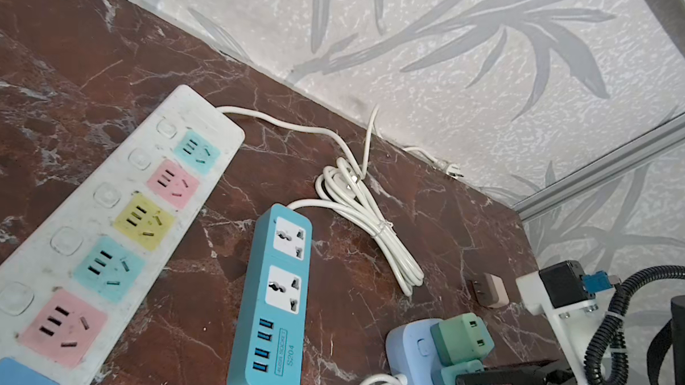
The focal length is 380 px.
Question: To look directly at the green plug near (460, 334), should a person facing the camera head-on turn right or left?
Answer: left

Question: If this photo were cut into a left photo and a right photo, which one, left or right, would the green plug mostly fit into?
Answer: right

